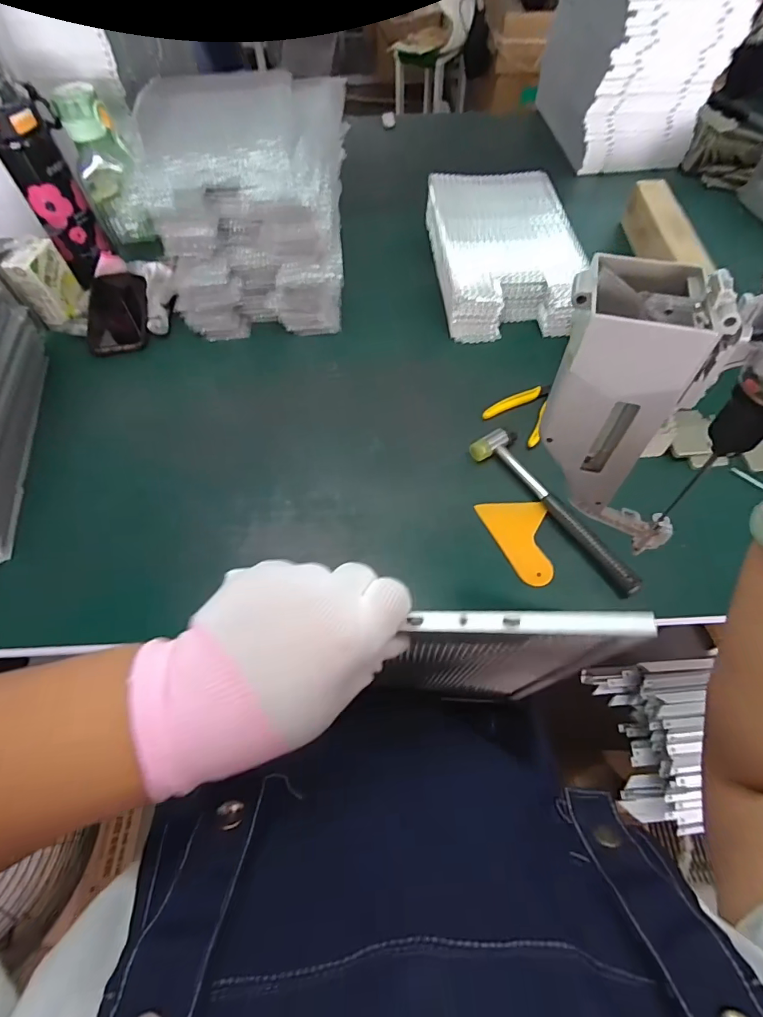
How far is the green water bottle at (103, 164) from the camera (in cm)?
65.3
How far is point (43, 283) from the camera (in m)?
0.63
